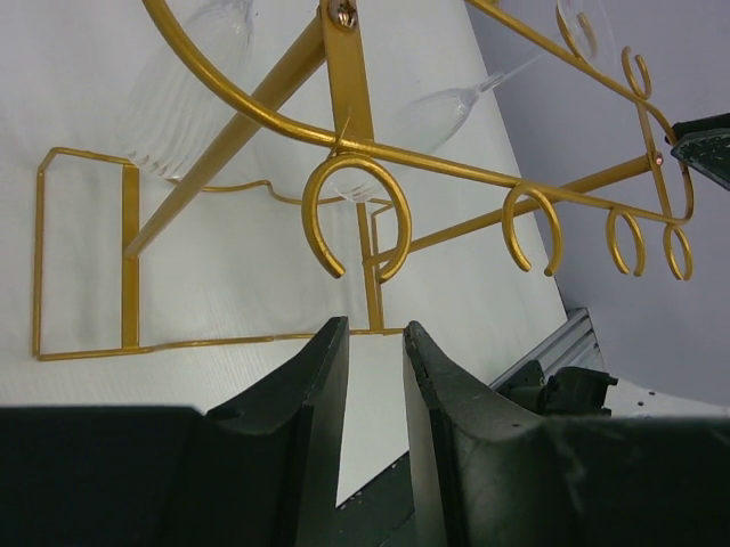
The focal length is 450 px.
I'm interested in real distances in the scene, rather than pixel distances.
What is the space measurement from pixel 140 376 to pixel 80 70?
26.8cm

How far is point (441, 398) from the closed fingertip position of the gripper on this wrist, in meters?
0.067

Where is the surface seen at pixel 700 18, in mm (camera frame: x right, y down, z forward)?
(457, -354, 612)

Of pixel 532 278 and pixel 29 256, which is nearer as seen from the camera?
pixel 29 256

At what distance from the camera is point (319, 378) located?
93 mm

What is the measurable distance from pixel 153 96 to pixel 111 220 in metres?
0.129

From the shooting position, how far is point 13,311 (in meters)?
0.324

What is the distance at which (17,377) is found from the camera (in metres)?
0.320

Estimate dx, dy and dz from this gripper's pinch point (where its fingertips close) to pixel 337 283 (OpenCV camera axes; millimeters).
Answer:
(-39, -9, 360)

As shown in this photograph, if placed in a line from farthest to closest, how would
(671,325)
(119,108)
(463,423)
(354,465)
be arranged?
(671,325) → (354,465) → (119,108) → (463,423)

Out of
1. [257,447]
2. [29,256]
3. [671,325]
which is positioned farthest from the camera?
[671,325]

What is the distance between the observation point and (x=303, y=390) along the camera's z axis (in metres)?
0.087

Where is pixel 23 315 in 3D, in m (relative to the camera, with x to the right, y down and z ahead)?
(-0.258, 0.030, 0.328)

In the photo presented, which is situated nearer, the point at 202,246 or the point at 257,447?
the point at 257,447

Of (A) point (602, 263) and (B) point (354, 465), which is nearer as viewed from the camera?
(B) point (354, 465)

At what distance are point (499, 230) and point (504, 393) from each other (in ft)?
0.842

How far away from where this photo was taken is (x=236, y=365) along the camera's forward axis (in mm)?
421

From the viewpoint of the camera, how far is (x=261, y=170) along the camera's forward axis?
47.4 cm

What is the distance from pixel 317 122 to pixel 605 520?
1.791 feet

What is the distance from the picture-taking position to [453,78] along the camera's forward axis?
28.35 inches

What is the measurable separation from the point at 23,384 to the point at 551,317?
732mm

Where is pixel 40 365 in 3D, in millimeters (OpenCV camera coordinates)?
(-247, 68, 329)

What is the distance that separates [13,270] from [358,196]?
346 mm

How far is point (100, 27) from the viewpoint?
1.302 ft

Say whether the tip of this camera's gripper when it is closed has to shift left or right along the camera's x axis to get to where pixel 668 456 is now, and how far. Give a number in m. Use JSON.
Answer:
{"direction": "right", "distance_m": 0.020}

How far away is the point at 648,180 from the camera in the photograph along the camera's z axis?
2.329ft

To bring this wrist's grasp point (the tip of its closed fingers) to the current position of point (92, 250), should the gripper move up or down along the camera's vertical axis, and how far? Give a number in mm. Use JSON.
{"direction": "up", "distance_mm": 39}
